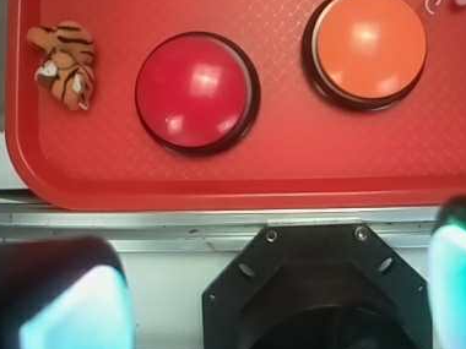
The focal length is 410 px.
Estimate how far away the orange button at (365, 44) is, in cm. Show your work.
Physical size: about 7.5 cm
Endpoints: (313, 44), (426, 44)
Size in pixels = 426 - 313 = 113 px
Depth = focal length * physical size / size in pixels = 410 * 7.5 / 113 = 27.2 cm
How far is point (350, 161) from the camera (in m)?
0.292
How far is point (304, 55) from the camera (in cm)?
28.5
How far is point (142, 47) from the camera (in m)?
0.293
